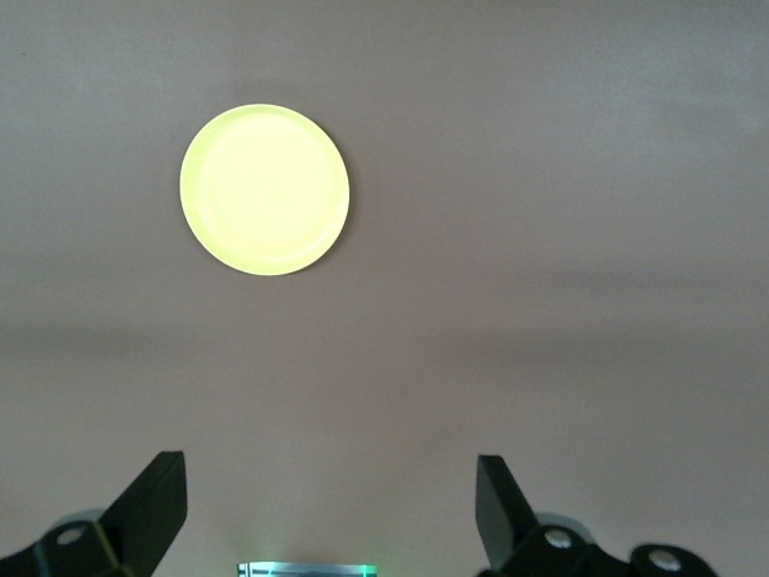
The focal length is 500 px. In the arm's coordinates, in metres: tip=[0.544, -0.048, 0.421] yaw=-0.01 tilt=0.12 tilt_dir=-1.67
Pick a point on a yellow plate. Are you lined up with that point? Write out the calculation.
Yellow plate: at (265, 182)
Spot straight below the gripper: (359, 252)
Error right in the image ≈ -0.104 m
Error up in the image ≈ 0.083 m
Image right, in the arm's axes = (cos(yaw), sin(yaw)) = (cos(-0.01), sin(-0.01)) = (1.000, -0.010)
Image up, in the arm's axes = (-sin(yaw), cos(yaw)) = (0.010, 1.000)
Move = error right · image right + error up · image up = -0.104 · (1.000, -0.010) + 0.083 · (0.010, 1.000) = (-0.103, 0.084) m
Goal = tip + move = (0.544, -0.048) + (-0.103, 0.084) = (0.441, 0.036) m
Distance to move = √((-0.103)² + 0.084²) = 0.133 m
Lined up (within 0.02 m)? 0.133 ≥ 0.02, so no
